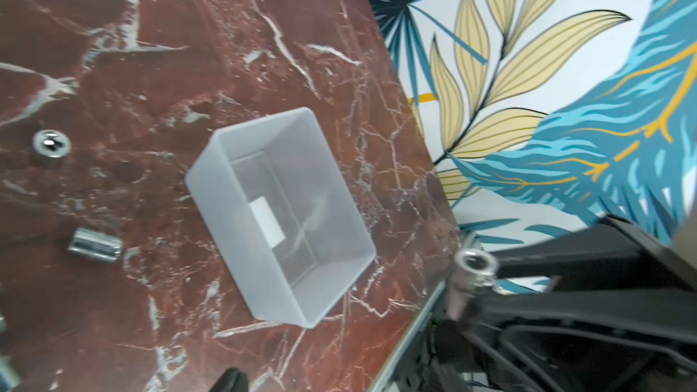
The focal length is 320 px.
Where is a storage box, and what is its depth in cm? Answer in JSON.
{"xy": [263, 179], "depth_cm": 32.3}
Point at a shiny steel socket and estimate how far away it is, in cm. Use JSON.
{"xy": [94, 244], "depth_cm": 19.7}
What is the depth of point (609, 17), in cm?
48.9
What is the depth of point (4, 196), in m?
0.18
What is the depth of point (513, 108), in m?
0.59
